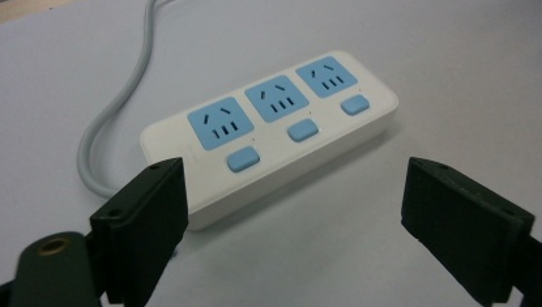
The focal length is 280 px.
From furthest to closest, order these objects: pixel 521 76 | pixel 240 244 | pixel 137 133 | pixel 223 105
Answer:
pixel 521 76 → pixel 137 133 → pixel 223 105 → pixel 240 244

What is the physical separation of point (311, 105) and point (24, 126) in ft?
0.726

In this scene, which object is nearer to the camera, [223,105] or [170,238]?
[170,238]

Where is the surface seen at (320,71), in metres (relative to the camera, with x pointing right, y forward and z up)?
(0.037, 0.210, 0.061)

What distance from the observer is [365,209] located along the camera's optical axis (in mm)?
183

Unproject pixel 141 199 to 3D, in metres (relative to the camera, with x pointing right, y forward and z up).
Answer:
(-0.033, 0.074, -0.012)

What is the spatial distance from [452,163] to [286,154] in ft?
0.412

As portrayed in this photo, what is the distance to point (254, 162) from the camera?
167mm

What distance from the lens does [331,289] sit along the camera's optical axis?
0.157 metres

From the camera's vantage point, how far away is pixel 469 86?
24.6cm

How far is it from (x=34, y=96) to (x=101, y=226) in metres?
0.244

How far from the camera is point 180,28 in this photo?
291 mm

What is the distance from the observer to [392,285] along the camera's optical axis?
158 mm

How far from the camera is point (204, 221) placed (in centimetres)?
16.6

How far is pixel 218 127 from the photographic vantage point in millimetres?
181

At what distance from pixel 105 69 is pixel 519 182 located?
0.341 m

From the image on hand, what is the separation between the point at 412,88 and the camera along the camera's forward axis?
0.244m

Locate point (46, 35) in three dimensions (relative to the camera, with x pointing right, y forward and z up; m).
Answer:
(-0.225, 0.283, 0.118)

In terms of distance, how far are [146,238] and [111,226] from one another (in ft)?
0.037

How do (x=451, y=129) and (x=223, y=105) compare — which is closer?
(x=223, y=105)

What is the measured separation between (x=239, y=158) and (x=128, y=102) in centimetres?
12.7

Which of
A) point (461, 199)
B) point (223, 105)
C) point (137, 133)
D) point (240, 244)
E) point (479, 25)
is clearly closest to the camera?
point (461, 199)

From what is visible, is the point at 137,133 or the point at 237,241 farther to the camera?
the point at 137,133
